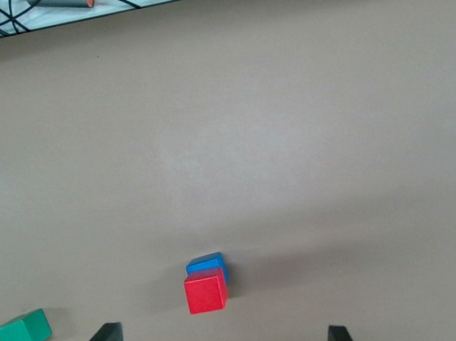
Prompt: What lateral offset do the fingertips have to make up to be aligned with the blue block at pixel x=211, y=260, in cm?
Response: Probably 4.6cm left.

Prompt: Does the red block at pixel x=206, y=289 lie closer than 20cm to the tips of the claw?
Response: no

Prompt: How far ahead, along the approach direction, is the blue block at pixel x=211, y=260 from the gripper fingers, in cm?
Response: Estimated 35.8cm.

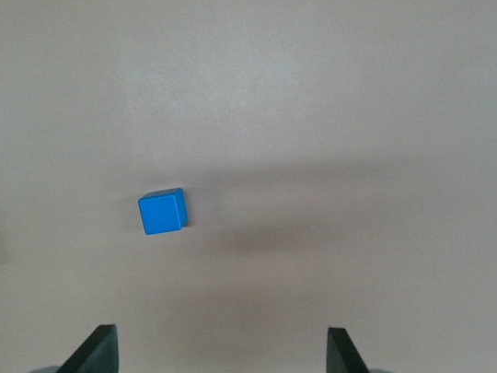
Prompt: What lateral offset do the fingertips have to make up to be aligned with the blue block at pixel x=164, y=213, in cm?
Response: Probably 9.7cm left.

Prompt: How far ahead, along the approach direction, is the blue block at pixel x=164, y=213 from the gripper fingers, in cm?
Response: Estimated 30.8cm.

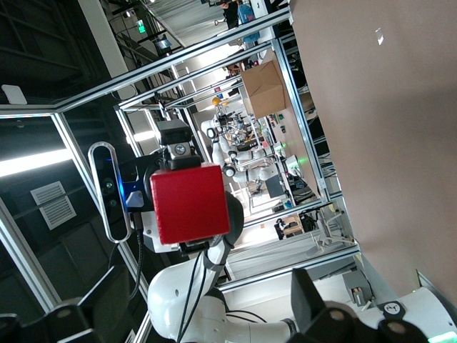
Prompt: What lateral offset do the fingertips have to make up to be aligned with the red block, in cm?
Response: Probably 2.1cm left.

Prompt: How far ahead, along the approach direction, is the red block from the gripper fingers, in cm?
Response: Estimated 5.6cm.

